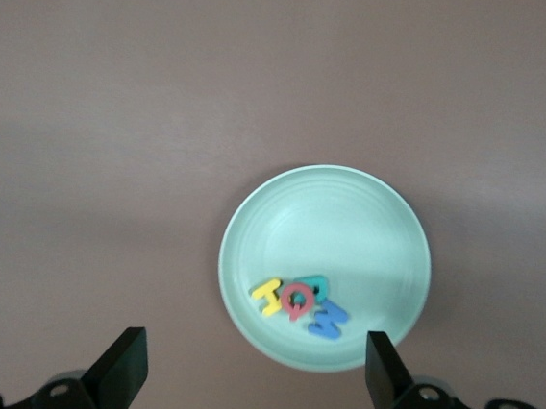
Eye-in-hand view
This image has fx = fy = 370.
I'd like the distance from the camera to the surface at (x=185, y=151). (in cm) Roughly is fine. -> Looking through the camera, the surface at (x=185, y=151) is about 38 cm away.
Length of the straight line joining the surface at (x=13, y=126) and the surface at (x=185, y=151)? (in cm) Roughly is fine. -> The distance of the surface at (x=13, y=126) from the surface at (x=185, y=151) is about 18 cm.
How much distance separates the camera from the surface at (x=232, y=150)? (in cm) Roughly is fine. -> Looking through the camera, the surface at (x=232, y=150) is about 37 cm away.
Tell me the distance from the camera to the surface at (x=302, y=143). (in cm) Roughly is fine. -> The surface at (x=302, y=143) appears at a camera distance of 37 cm.
Between the surface at (x=232, y=150) and the surface at (x=335, y=108), how far is it? (in cm) Roughly is fine. -> In the real scene, the surface at (x=335, y=108) and the surface at (x=232, y=150) are separated by 11 cm, point to point.
How far off is the surface at (x=544, y=284) from whoever took this picture? (in cm) Roughly is fine. -> As far as I can tell, the surface at (x=544, y=284) is 36 cm from the camera.
the depth at the surface at (x=335, y=108)? (in cm) Roughly is fine. -> From where the picture was taken, the surface at (x=335, y=108) is about 36 cm away.
